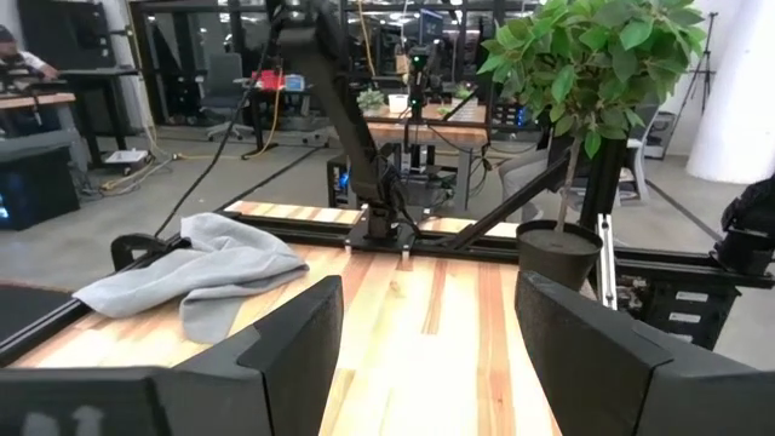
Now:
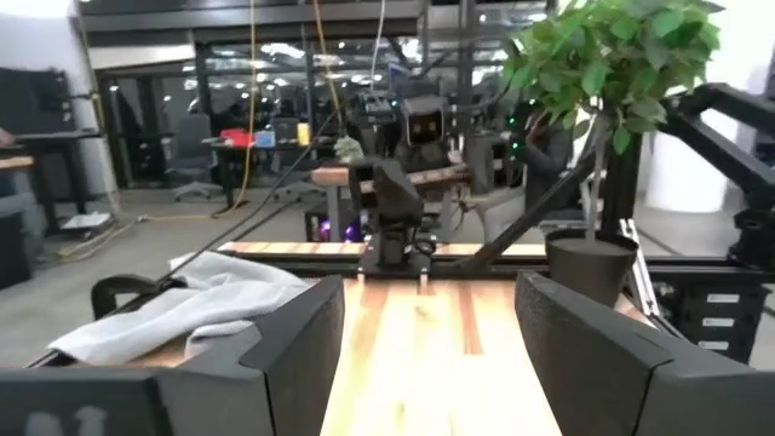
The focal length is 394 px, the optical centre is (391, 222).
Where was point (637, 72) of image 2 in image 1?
[608, 79]
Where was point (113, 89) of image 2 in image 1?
[150, 19]
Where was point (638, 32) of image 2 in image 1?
[609, 40]
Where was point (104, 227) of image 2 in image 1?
[143, 163]
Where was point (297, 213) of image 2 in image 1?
[322, 160]
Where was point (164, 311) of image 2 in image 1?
[167, 272]
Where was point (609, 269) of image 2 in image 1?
[573, 262]
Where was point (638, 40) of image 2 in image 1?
[608, 49]
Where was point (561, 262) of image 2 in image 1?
[526, 253]
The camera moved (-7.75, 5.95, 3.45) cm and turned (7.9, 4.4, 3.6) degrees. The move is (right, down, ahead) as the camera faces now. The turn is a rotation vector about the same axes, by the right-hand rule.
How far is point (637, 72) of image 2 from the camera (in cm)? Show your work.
Match in image 1: (608, 79)
Lens distortion: small
With the camera's turn undone = (608, 79) rotated by (-7.9, -4.4, -3.6) degrees = (556, 131)
Shift in x = 556 - 637 = -81 px
Pixels from centre = 556 - 391 = 165 px
Depth = (focal length × move right - pixels from centre × move ahead) / shift = (394 × (-7.75) - 165 × 3.45) / (-81) = (-3053.5 - 569.25) / (-81) = -3622.75 / (-81) = 44.7 cm
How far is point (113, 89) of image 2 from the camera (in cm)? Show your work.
Match in image 1: (150, 19)
Lens distortion: small
With the camera's turn undone = (150, 19) rotated by (-7.9, -4.4, -3.6) degrees = (111, 91)
Shift in x = 111 - 113 = -2 px, too small to triangulate
Estimated depth ≈ 482.8 cm
